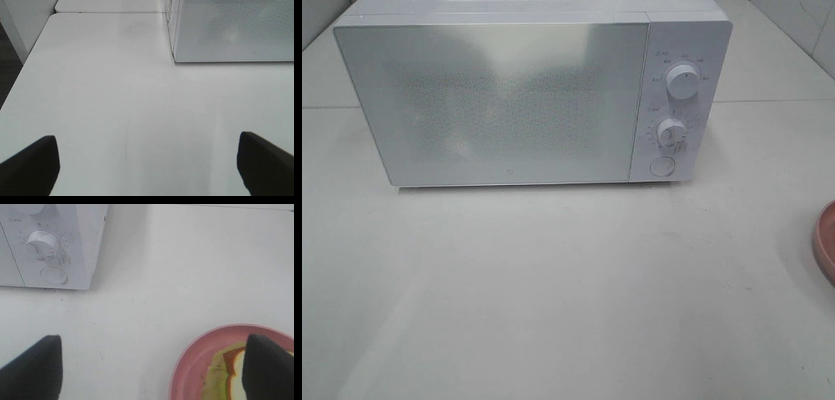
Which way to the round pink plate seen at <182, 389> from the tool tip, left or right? right
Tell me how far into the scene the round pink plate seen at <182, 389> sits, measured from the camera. 38.3 centimetres
